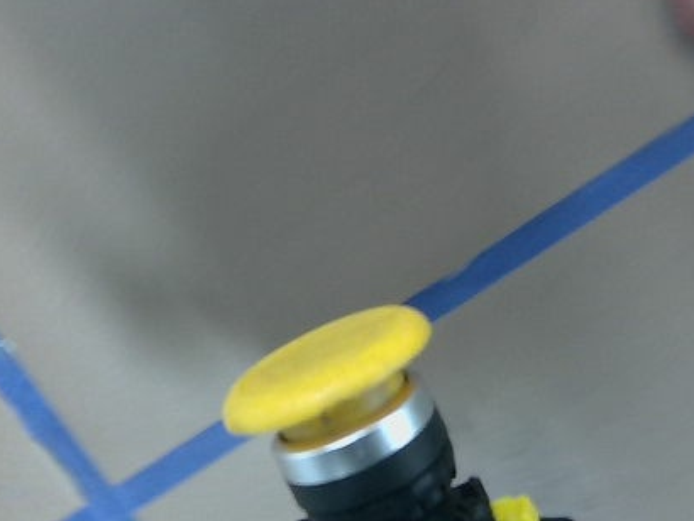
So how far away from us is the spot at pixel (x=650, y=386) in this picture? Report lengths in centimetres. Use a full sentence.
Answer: From the lens, the spot at pixel (x=650, y=386) is about 20.8cm away.
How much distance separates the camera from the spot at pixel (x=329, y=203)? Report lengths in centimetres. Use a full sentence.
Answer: The estimated depth of the spot at pixel (x=329, y=203) from the camera is 19.9cm.
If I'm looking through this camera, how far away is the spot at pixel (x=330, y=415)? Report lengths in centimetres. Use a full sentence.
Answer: The distance between the lens and the spot at pixel (x=330, y=415) is 13.4cm.
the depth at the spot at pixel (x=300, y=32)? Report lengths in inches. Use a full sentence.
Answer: Along the camera's viewing axis, the spot at pixel (x=300, y=32) is 7.6in out.
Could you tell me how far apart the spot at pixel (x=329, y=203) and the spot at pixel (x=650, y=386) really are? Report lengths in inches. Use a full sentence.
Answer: Measured in 3D, the distance from the spot at pixel (x=329, y=203) to the spot at pixel (x=650, y=386) is 3.9in.
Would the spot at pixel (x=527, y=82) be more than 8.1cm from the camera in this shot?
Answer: yes
